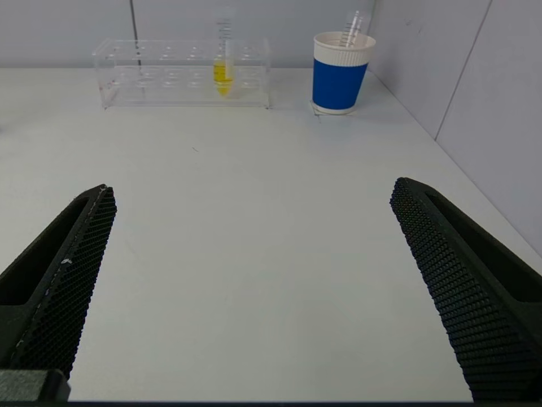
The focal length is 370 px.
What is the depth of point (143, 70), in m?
0.634
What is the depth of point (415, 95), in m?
0.494
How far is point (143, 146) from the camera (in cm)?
43.6
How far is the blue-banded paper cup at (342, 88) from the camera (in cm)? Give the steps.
Physical size ~ 8.9 cm
Edges: (342, 113), (344, 46)
Size in the image = sqrt((344 - 342)**2 + (113 - 46)**2) = 67 px
Distance = focal length * physical size / size in the image = 370 * 8.9 / 67 = 49.1 cm
